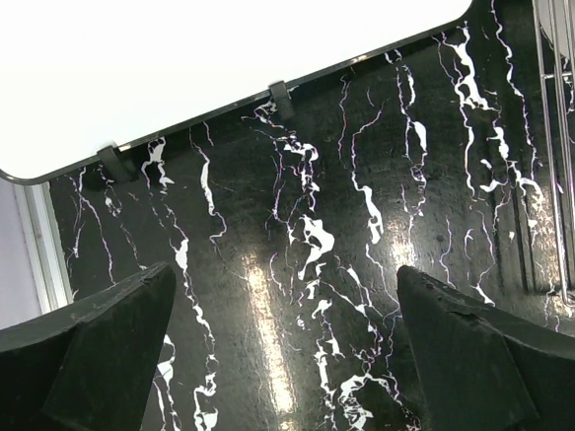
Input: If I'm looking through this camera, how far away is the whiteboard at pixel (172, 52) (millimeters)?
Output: Approx. 287 mm
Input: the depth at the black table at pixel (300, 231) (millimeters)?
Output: Approx. 350 mm
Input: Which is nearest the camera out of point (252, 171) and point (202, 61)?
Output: Point (202, 61)
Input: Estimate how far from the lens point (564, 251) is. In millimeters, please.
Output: Approx. 340 mm
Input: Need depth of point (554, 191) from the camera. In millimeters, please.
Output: Approx. 340 mm
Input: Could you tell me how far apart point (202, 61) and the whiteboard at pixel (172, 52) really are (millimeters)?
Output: Approx. 23 mm
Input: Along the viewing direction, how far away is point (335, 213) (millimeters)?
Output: Approx. 349 mm
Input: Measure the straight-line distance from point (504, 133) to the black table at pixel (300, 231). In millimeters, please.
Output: Approx. 203 mm
